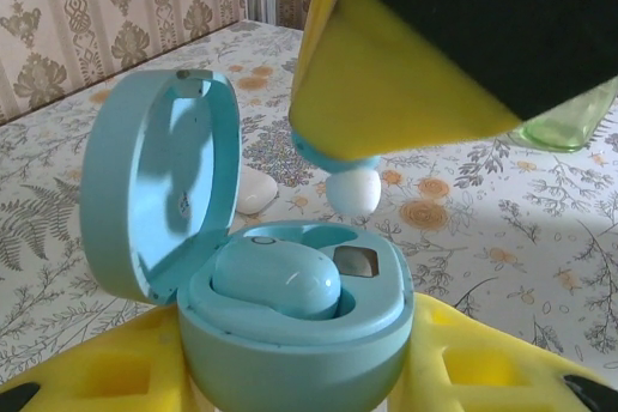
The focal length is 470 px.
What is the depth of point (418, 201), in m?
0.41
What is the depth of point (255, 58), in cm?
68.4
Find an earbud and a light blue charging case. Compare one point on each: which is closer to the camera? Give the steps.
Earbud: pixel (291, 278), depth ≈ 7.0 cm
Light blue charging case: pixel (161, 168), depth ≈ 9.0 cm
Compare the depths: 7.0 < 9.0
Answer: earbud
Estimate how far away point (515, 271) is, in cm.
34.0
